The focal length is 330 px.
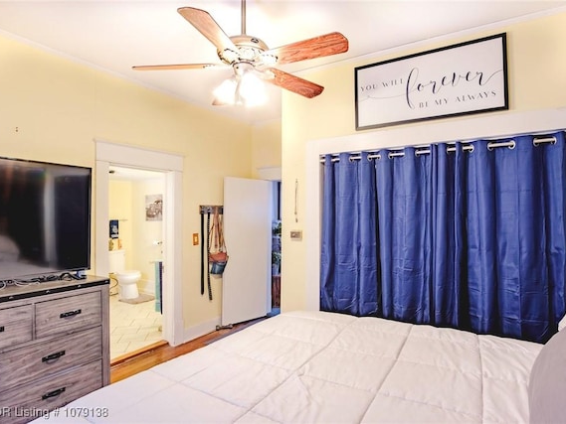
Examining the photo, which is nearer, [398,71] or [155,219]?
[398,71]

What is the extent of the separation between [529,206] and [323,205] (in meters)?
1.34

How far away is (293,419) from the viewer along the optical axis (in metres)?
1.09

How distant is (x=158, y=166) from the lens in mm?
3272

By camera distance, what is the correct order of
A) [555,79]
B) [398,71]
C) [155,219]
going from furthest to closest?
1. [155,219]
2. [398,71]
3. [555,79]

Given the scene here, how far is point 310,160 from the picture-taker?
9.04 ft

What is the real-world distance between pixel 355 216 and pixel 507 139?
1.10 m

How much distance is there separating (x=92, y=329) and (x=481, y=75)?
3135 millimetres

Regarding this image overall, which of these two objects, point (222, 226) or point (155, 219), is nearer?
point (222, 226)

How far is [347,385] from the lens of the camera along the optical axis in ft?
4.30

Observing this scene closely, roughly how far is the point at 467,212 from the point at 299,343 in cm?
144

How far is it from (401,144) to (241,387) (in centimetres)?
192

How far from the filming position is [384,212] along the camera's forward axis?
2.49 meters

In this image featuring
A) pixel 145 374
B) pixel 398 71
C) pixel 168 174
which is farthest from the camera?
pixel 168 174

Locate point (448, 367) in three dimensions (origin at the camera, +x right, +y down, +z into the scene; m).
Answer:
(0.71, 0.67, 1.45)

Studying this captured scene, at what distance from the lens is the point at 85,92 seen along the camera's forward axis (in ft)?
8.80

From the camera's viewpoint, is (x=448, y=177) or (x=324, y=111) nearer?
(x=448, y=177)

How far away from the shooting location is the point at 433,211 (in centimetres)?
234

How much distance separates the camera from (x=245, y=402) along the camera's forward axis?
1.17m

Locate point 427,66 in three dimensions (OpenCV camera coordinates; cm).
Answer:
(102, -103, 237)

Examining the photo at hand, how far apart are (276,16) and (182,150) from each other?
1908 mm

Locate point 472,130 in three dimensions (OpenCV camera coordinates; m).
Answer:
(1.23, -0.53, 2.20)

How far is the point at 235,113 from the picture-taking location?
4.12m
